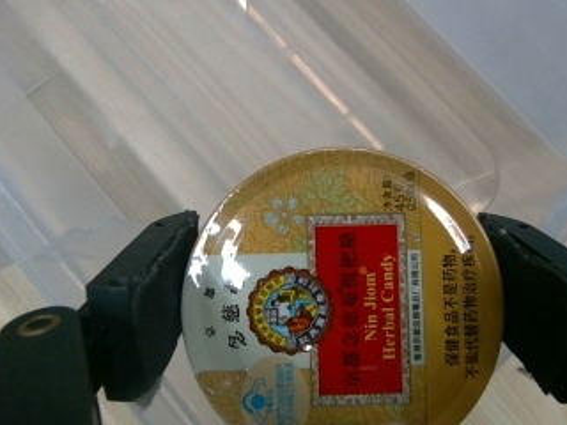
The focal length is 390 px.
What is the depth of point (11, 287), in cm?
19.0
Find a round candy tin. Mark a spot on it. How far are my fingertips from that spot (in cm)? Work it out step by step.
Where the fingertips would meet: at (332, 234), depth: about 11.2 cm
Round candy tin: at (342, 314), depth: about 7.0 cm
Forward = object depth - fingertip depth = 7.0 - 11.2 = -4.2 cm
Right of the fingertips: about -0.1 cm
Down from the fingertips: about 1.2 cm
Straight-line distance = sqrt(forward^2 + right^2 + down^2) = sqrt((-4.2)^2 + (-0.1)^2 + 1.2^2) = 4.4 cm
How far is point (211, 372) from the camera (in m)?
0.069
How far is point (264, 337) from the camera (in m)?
0.069
